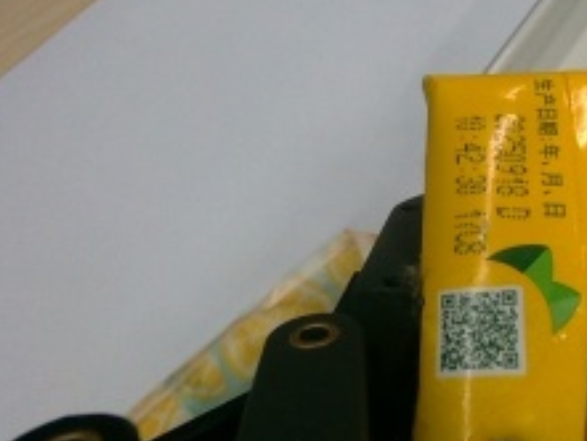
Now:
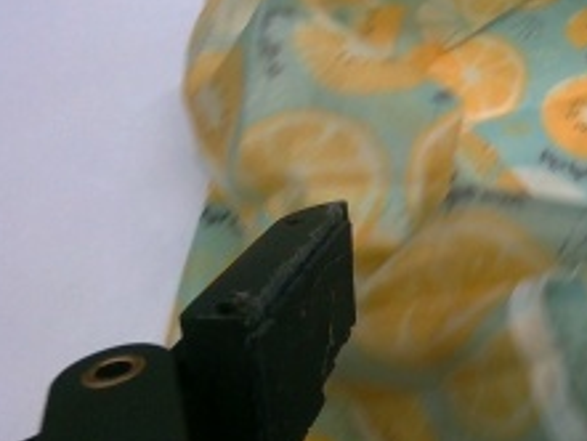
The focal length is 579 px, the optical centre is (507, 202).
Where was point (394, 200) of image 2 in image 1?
out of view
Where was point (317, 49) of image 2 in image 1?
out of view
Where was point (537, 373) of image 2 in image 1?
out of view
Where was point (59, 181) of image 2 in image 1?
out of view
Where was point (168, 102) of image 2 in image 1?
out of view
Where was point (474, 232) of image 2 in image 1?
out of view
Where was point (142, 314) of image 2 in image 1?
out of view
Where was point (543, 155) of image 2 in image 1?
out of view
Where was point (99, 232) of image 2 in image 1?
out of view
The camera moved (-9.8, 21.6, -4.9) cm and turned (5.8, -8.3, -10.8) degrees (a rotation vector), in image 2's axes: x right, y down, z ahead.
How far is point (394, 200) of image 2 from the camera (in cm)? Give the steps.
Same point in image 1: out of view, so can't triangulate
Estimated depth ≈ 15.8 cm
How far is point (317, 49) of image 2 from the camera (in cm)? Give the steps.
Same point in image 1: out of view, so can't triangulate
Estimated depth ≈ 17.3 cm
